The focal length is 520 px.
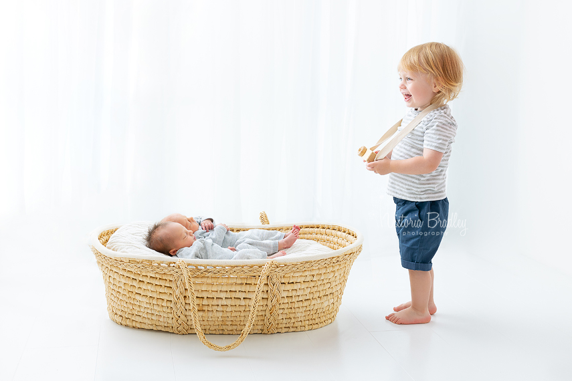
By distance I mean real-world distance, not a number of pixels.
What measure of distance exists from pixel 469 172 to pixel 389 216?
463mm

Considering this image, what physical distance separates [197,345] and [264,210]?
888mm

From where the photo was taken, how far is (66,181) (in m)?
1.98

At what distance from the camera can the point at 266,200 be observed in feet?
7.05

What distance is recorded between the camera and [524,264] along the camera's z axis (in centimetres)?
214

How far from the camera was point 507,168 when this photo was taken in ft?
7.56

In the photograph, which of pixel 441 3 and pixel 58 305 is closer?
pixel 58 305

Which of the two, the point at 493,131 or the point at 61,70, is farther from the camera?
the point at 493,131

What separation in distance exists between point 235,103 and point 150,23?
0.43 metres

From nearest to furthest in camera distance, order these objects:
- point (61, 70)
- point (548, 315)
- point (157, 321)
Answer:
point (157, 321)
point (548, 315)
point (61, 70)

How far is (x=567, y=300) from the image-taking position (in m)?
1.76

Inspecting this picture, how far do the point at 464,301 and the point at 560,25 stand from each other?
1.18m

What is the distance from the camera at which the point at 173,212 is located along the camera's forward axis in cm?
209

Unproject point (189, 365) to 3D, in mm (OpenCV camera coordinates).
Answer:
(-228, 414, 1223)

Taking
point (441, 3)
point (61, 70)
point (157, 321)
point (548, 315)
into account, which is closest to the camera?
point (157, 321)

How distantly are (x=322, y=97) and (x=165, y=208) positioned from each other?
2.60ft

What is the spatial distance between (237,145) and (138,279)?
0.86 meters

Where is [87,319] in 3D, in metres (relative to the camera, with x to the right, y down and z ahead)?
(-0.57, 0.37, 1.48)

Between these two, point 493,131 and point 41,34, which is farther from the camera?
point 493,131

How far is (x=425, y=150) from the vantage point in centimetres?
141

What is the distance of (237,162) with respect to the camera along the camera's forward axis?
2.08 meters

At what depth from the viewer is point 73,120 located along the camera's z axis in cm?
195

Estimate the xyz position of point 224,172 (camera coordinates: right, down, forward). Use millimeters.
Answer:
(-247, -74, 2076)
